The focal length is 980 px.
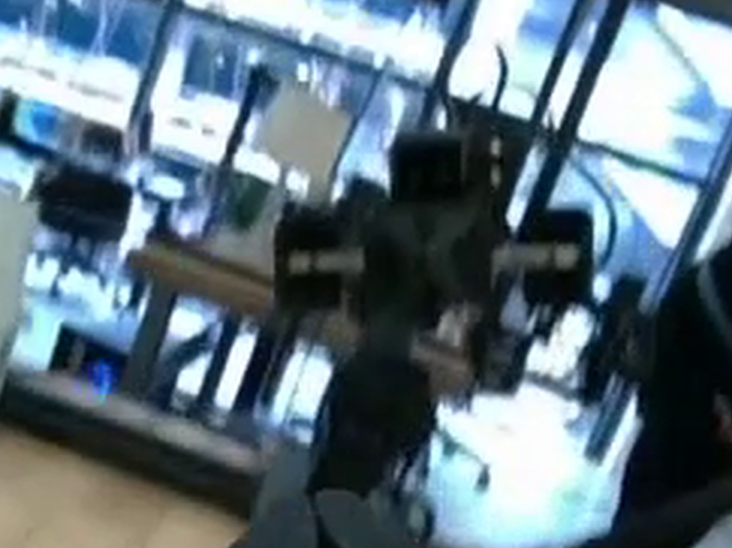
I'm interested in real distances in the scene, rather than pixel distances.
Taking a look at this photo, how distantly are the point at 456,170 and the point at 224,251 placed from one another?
6.080 ft

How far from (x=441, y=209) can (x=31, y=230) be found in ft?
0.89

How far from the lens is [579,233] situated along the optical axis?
60.3 cm

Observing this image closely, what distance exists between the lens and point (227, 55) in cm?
453.8

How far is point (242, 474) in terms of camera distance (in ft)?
2.67

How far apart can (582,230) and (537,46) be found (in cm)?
386.1

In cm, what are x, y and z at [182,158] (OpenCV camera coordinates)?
(-87.2, -54.1, 458.4)

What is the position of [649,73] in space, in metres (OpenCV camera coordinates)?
(1.221, -0.867, 4.596)

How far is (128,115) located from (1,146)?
678mm

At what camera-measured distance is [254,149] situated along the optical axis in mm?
3146

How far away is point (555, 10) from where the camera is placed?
4296 millimetres

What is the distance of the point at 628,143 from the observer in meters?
4.61

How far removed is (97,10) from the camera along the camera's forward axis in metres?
4.61

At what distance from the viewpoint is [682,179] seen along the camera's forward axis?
4587mm

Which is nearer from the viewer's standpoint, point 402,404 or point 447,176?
point 447,176

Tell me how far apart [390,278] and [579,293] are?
0.368 feet

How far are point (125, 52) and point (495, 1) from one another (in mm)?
1694

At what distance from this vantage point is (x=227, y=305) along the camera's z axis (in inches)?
85.74

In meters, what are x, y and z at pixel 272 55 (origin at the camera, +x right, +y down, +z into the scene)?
(-0.438, -0.982, 4.518)
